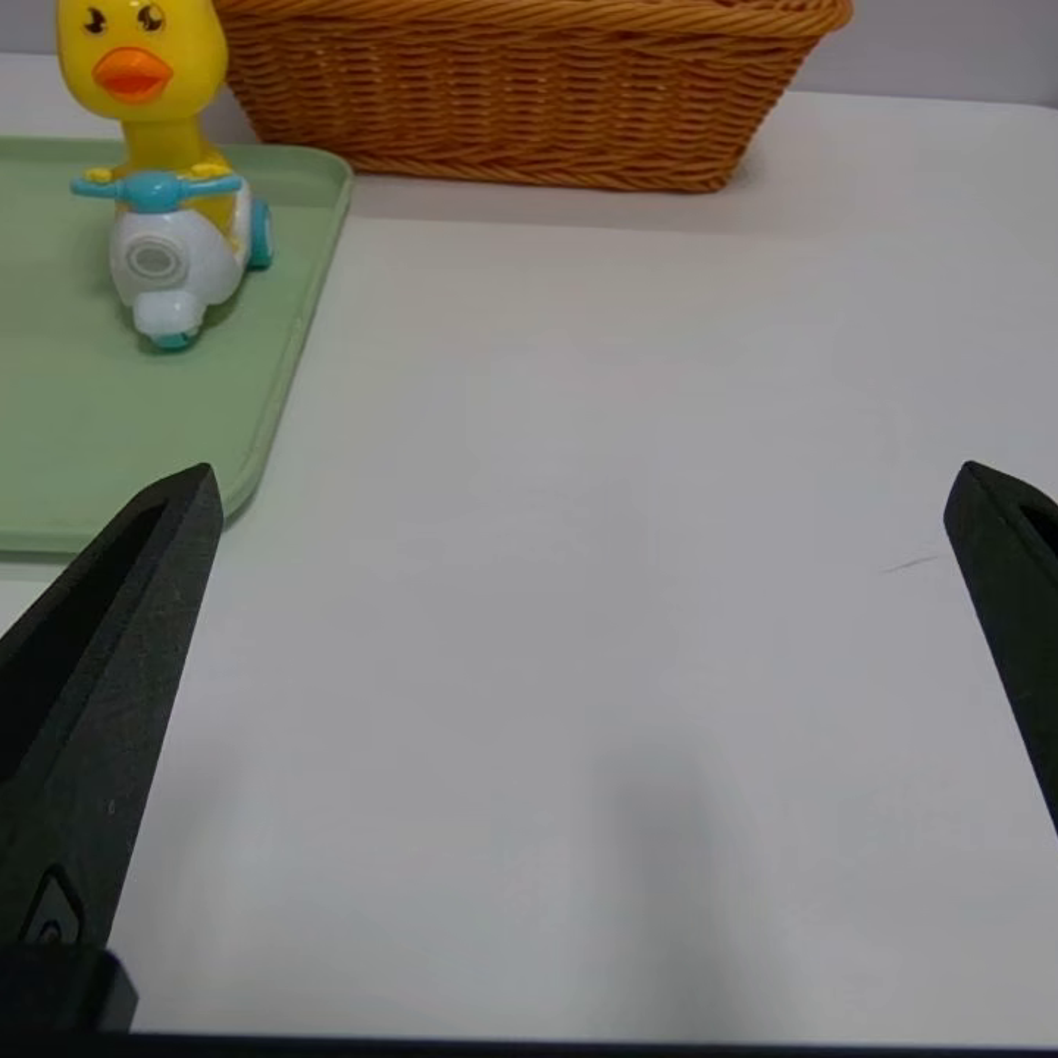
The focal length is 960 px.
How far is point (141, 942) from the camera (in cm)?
18.5
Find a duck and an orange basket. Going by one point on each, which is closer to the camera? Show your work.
Duck: at (141, 46), depth ≈ 28.3 cm
Orange basket: at (585, 93), depth ≈ 40.8 cm
Depths: 28.3 < 40.8
Closer: duck
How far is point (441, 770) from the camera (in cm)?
21.6
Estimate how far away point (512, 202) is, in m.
0.439
